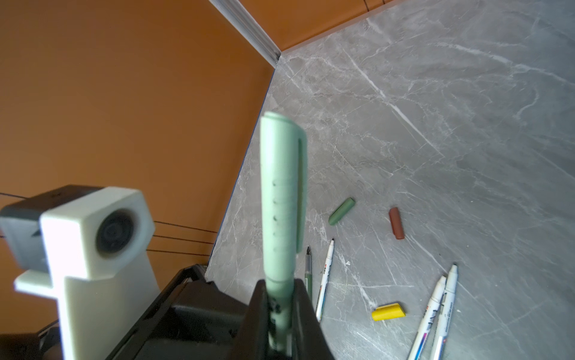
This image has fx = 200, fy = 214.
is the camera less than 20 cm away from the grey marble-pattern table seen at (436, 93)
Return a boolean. false
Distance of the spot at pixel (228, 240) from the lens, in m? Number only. 0.560
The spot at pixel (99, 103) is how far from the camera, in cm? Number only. 44.6
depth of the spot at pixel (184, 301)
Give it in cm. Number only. 11.9
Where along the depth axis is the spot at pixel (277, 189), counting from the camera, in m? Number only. 0.069
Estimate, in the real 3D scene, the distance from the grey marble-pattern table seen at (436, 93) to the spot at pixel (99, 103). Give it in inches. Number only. 26.1
